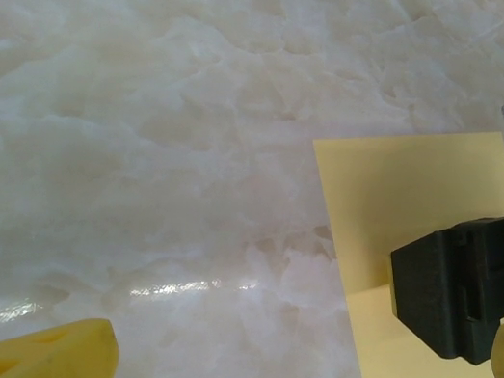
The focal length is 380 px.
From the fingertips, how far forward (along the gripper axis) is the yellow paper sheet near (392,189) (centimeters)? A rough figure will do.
16 cm.
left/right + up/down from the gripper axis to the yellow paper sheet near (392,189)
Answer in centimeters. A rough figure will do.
Right by 6 cm, then down by 3 cm.
